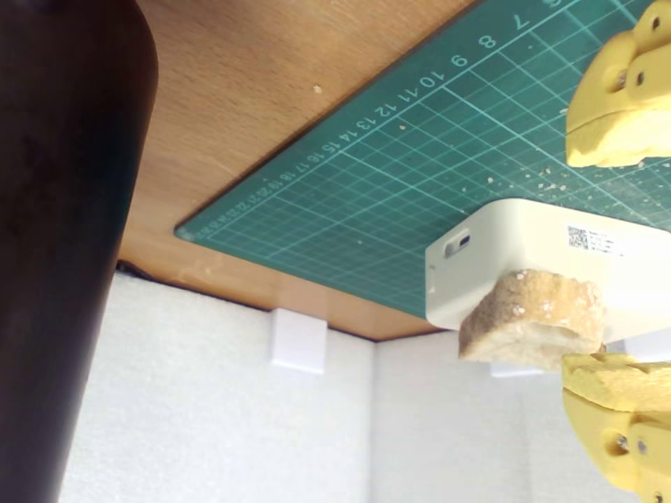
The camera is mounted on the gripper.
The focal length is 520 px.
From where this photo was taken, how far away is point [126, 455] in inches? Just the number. 19.2
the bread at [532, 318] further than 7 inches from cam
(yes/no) Yes.
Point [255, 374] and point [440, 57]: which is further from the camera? point [255, 374]
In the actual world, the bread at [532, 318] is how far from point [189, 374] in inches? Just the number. 14.9
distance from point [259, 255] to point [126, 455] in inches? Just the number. 9.3
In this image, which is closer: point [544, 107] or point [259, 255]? point [544, 107]
